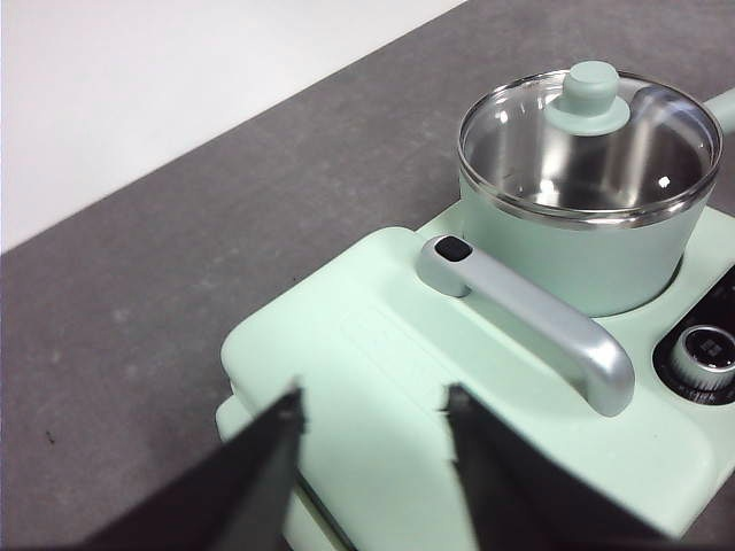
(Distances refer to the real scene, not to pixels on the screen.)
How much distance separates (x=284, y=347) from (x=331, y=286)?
5.4 cm

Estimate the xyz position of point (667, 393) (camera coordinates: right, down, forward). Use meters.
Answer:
(0.170, 0.068, 0.306)

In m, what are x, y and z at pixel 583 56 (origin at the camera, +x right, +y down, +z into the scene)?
(0.269, -0.285, 0.680)

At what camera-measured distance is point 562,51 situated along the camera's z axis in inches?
27.43

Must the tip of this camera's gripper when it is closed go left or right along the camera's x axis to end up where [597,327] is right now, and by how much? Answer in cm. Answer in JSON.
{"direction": "right", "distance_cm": 10.8}

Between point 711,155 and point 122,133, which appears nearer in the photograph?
point 711,155

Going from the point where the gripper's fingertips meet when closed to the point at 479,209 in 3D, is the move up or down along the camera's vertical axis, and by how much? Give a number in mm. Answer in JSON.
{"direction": "up", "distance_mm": 73}

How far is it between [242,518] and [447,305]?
10.11 inches

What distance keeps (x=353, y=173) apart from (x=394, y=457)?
0.382 meters

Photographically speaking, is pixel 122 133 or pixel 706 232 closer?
pixel 706 232

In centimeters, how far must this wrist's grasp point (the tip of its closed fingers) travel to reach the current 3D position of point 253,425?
3.4

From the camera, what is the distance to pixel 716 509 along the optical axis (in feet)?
1.006

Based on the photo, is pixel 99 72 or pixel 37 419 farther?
pixel 99 72

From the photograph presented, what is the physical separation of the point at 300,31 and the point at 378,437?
0.587 meters

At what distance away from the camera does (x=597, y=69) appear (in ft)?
1.010

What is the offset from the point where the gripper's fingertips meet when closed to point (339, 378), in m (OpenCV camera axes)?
(-0.023, 0.031, 0.183)

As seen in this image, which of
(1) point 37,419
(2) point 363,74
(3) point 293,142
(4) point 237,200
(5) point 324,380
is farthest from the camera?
(2) point 363,74

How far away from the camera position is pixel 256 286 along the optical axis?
0.492m

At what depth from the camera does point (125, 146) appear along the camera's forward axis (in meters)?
0.617

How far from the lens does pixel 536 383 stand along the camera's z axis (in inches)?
11.14

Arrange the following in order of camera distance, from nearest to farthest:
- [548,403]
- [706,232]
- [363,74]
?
[548,403]
[706,232]
[363,74]

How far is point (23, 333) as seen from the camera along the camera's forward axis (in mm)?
497

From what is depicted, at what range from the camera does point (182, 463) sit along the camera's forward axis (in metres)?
0.383

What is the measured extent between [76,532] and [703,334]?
1.393 feet

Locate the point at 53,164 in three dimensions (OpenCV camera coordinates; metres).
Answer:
(-0.355, -0.123, 0.576)

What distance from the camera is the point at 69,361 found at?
18.28 inches

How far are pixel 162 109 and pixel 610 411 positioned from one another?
1.909ft
